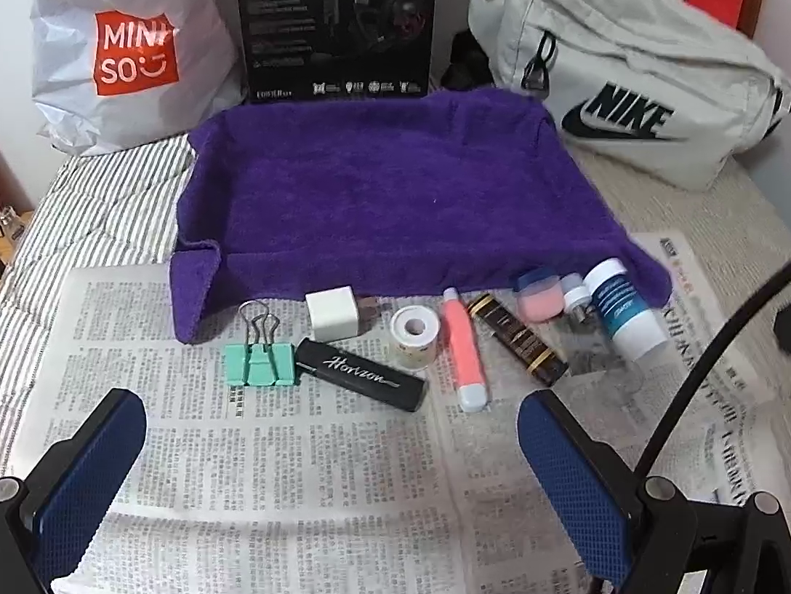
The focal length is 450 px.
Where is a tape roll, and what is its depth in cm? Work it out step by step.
Pixel: (414, 334)
Edges: (415, 304), (415, 368)
Size in pixels = 368 - 304 = 64 px
Real size ~ 3.9 cm
Distance from the camera = focal length * real size / size in pixels = 450 * 3.9 / 64 = 27.4 cm
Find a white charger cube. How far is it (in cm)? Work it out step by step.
Pixel: (332, 314)
Edges: (329, 290), (337, 340)
Size in pixels = sqrt((337 - 329)**2 + (340 - 290)**2) = 51 px
Real size ~ 3.2 cm
Distance from the camera = focal length * real size / size in pixels = 450 * 3.2 / 51 = 28.2 cm
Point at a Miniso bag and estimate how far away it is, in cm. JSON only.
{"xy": [121, 44], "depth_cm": 35.2}
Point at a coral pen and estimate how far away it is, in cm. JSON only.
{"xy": [464, 348], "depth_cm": 26.5}
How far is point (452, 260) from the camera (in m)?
0.286
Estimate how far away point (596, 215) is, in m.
0.314
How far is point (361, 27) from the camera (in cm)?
43.1
